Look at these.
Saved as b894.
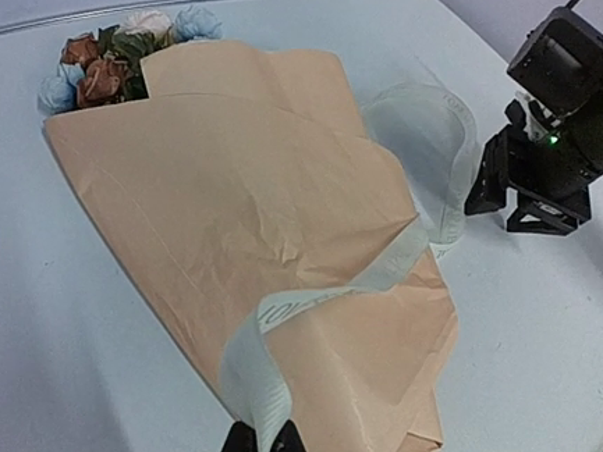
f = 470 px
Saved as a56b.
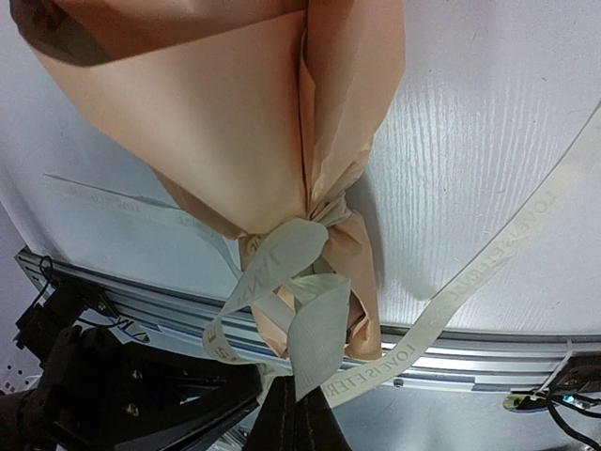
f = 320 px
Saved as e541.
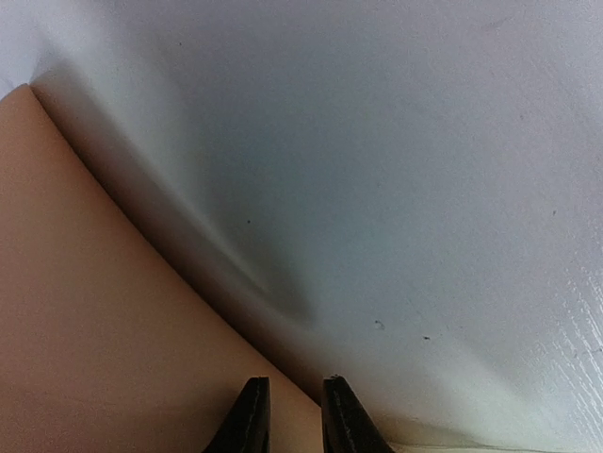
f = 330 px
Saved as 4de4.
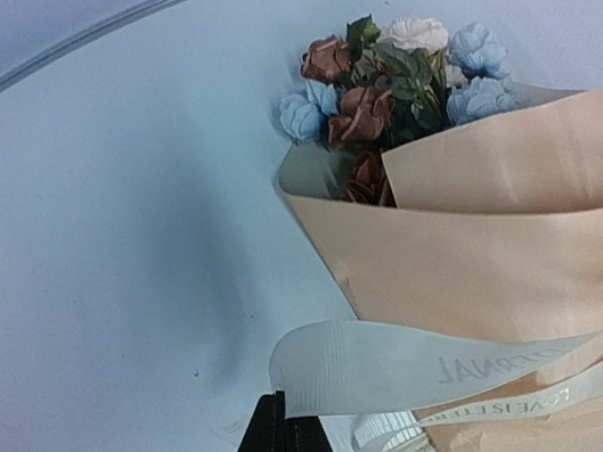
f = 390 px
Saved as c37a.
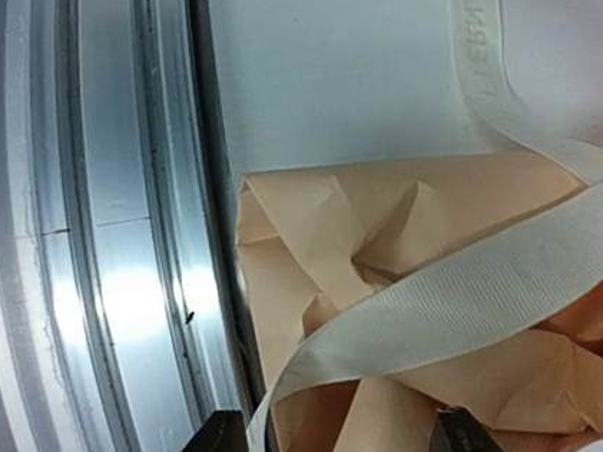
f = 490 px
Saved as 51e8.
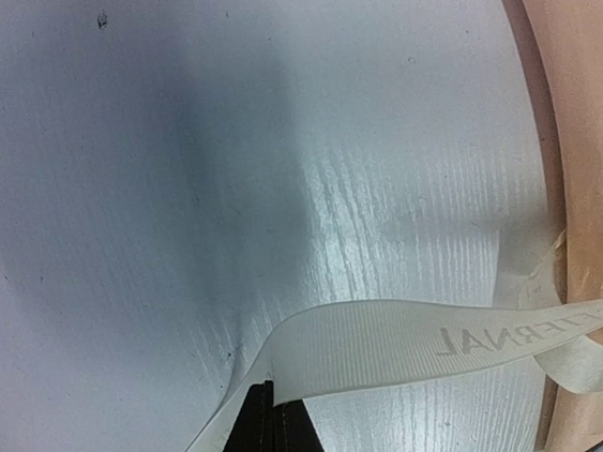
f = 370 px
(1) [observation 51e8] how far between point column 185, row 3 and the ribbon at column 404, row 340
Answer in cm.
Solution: 12.9 cm
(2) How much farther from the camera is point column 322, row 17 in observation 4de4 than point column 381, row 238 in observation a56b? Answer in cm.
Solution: 13.5 cm
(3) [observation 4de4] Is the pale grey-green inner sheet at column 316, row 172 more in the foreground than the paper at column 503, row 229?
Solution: no
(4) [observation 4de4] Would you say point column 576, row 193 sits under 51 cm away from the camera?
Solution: yes
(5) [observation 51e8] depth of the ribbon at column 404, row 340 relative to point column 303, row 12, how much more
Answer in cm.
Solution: 2.7 cm
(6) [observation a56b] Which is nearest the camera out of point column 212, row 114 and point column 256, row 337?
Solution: point column 212, row 114
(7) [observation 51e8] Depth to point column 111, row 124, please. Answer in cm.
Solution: 9.6 cm
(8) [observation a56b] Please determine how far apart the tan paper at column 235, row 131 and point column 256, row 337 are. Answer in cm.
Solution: 29.6 cm
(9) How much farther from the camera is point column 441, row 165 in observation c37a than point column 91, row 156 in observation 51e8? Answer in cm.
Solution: 3.1 cm
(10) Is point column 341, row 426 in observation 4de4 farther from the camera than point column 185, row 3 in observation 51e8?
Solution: yes
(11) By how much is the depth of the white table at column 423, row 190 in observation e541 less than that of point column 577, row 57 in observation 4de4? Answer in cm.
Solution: 29.5 cm
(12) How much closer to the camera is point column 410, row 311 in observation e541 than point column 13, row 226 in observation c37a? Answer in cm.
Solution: 8.6 cm
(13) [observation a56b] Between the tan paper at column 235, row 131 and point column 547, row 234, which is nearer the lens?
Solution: the tan paper at column 235, row 131
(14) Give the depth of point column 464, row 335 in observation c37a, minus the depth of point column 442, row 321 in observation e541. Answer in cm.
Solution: 4.5 cm
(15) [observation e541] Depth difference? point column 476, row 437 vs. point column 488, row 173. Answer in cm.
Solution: 6.3 cm
